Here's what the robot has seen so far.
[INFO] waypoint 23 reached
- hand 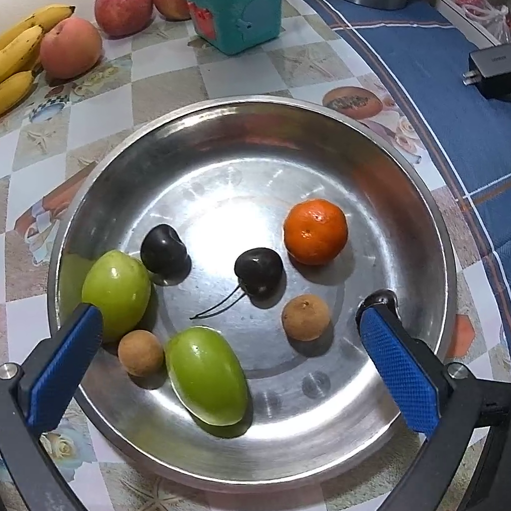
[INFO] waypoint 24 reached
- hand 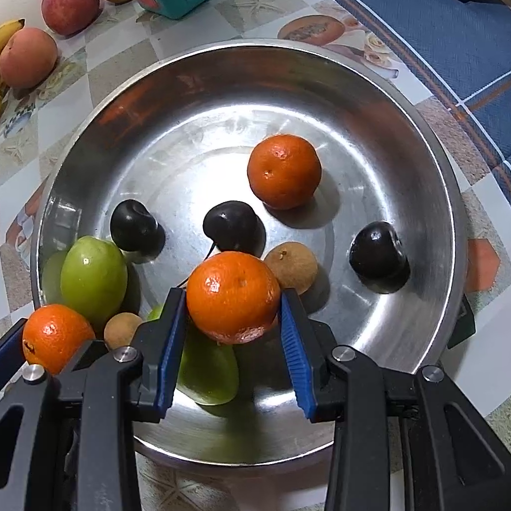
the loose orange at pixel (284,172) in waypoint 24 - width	36 millimeters
